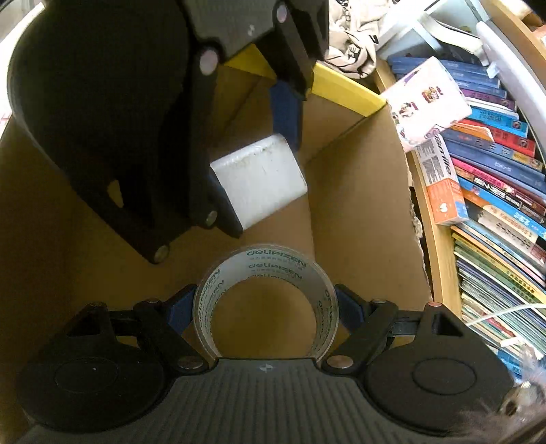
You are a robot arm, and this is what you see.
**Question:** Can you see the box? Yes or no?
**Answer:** yes

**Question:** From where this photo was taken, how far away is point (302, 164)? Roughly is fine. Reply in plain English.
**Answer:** The distance between the lens and point (302, 164) is 26 cm.

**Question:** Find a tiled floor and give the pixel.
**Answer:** I can't spot any tiled floor.

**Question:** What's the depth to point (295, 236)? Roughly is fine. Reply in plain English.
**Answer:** From where the picture was taken, point (295, 236) is about 23 cm away.

